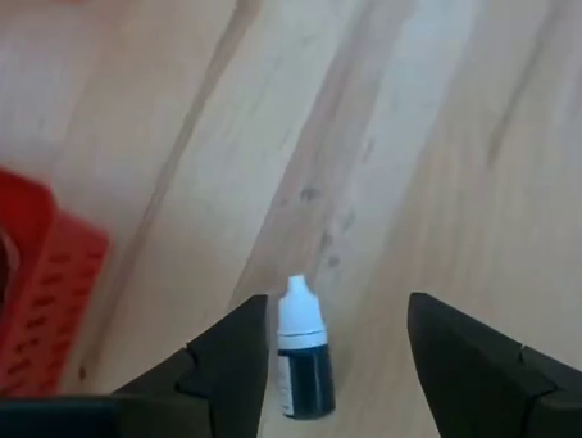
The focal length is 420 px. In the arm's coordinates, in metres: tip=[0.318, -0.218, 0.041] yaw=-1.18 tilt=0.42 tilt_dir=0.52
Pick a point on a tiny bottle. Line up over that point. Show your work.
Tiny bottle: pixel (304, 360)
Going straight down, the gripper lands at: (332, 294)
Offset right in the image ≈ -0.010 m
Offset up in the image ≈ -0.021 m
Image right, in the arm's axes = (cos(yaw), sin(yaw)) = (cos(-1.18), sin(-1.18)) = (0.381, -0.925)
Image up, in the arm's axes = (-sin(yaw), cos(yaw)) = (0.925, 0.381)
Move = offset right × image right + offset up × image up = -0.010 × (0.381, -0.925) + (-0.021) × (0.925, 0.381) = (-0.023, 0.001) m
Goal = tip + move = (0.318, -0.218) + (-0.023, 0.001) = (0.295, -0.217) m
Length of the move = √((-0.023)² + 0.001²) = 0.023 m
Lined up to begin with (within 0.02 m)? 0.023 ≥ 0.02, so no
